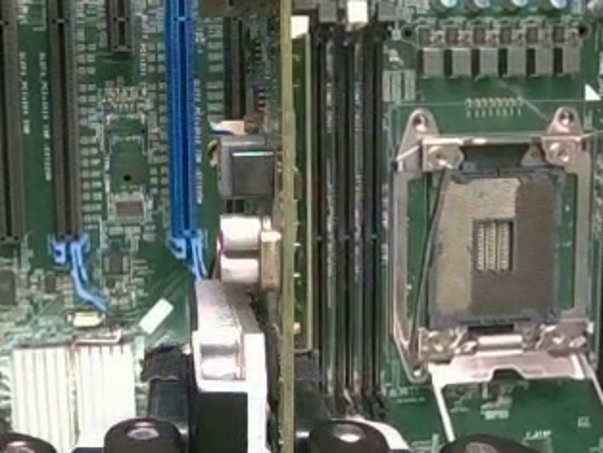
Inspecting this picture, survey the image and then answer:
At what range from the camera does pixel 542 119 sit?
0.965ft

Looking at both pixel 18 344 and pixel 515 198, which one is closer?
pixel 18 344

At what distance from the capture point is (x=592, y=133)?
0.290 metres

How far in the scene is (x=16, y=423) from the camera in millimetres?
265

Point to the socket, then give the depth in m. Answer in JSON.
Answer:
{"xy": [494, 235], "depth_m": 0.298}

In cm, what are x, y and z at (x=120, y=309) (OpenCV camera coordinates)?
(-6.5, 3.0, 27.0)

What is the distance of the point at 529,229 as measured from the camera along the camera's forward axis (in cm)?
29.9

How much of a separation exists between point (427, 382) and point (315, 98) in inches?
4.55

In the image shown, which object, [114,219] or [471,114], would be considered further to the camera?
[471,114]

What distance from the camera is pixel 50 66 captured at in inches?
9.70

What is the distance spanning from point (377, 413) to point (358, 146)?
0.099 meters

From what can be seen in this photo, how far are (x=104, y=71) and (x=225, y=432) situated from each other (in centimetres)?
16.8

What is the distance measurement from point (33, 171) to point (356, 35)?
4.83 inches

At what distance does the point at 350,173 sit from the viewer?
27.8 centimetres

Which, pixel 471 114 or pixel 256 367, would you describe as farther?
pixel 471 114

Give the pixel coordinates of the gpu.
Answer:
(289, 252)

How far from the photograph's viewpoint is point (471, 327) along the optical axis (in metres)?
0.301

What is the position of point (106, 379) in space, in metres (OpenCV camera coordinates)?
(-0.070, 0.055, 0.270)

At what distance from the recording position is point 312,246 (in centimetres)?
27.8
